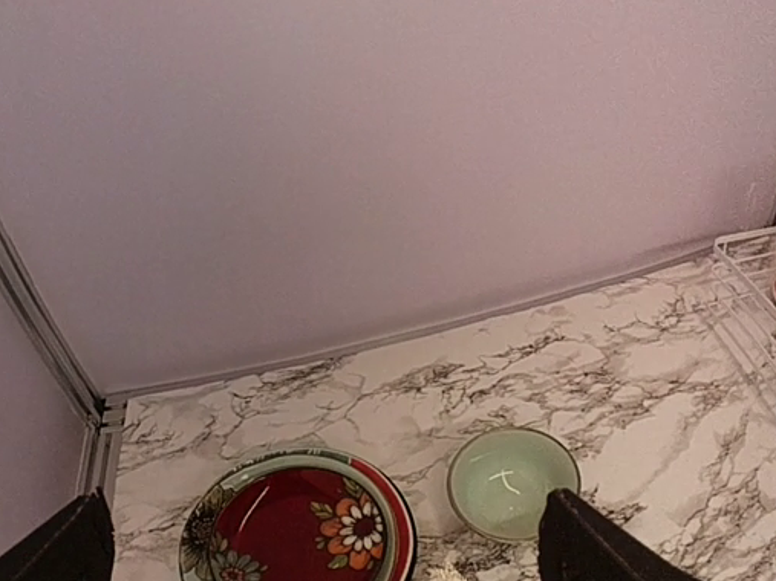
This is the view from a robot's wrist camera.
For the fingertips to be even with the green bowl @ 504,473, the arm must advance 255 millimeters.
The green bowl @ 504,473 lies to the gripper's right.
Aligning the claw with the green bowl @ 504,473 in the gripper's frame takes 174 millimeters to the right and 280 millimeters down.
